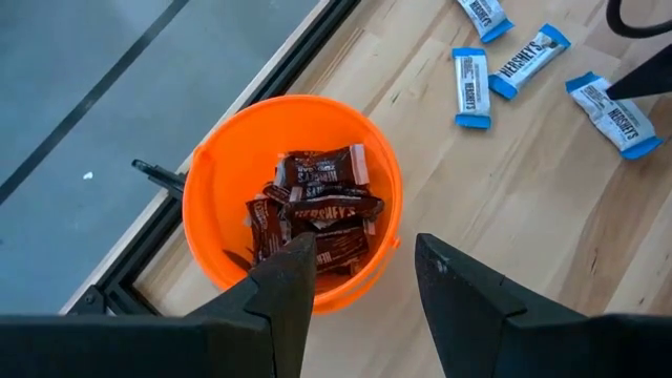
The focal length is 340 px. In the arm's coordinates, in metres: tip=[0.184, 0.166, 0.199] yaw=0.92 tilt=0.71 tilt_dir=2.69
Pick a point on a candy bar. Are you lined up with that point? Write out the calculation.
Candy bar: pixel (622, 122)
Going straight down, the gripper lands at: (390, 291)
Gap right in the image ≈ 0.217 m
Gap up in the image ≈ 0.144 m
Image right, in the arm's axes = (cos(yaw), sin(yaw)) = (cos(0.92), sin(0.92)) = (0.606, 0.796)
Image up, in the arm's axes = (-sin(yaw), cos(yaw)) = (-0.796, 0.606)
Move = gap right × image right + gap up × image up = 0.217 × (0.606, 0.796) + 0.144 × (-0.796, 0.606) = (0.017, 0.260) m
New position = tip + move = (0.184, 0.166) + (0.017, 0.260) = (0.201, 0.426) m
Distance to move = √(0.017² + 0.260²) = 0.261 m
Lined up (within 0.02 m)? 0.261 ≥ 0.02, so no
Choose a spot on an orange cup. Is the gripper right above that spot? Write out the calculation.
Orange cup: pixel (286, 124)
Going straight down, the gripper lands at: (390, 291)
Gap right in the image ≈ -0.071 m
Gap up in the image ≈ 0.119 m
Image right, in the arm's axes = (cos(yaw), sin(yaw)) = (cos(0.92), sin(0.92)) = (0.606, 0.796)
Image up, in the arm's axes = (-sin(yaw), cos(yaw)) = (-0.796, 0.606)
Move = gap right × image right + gap up × image up = -0.071 × (0.606, 0.796) + 0.119 × (-0.796, 0.606) = (-0.138, 0.016) m
New position = tip + move = (0.184, 0.166) + (-0.138, 0.016) = (0.046, 0.182) m
Distance to move = √((-0.138)² + 0.016²) = 0.139 m
Lined up (within 0.02 m)? 0.139 ≥ 0.02, so no
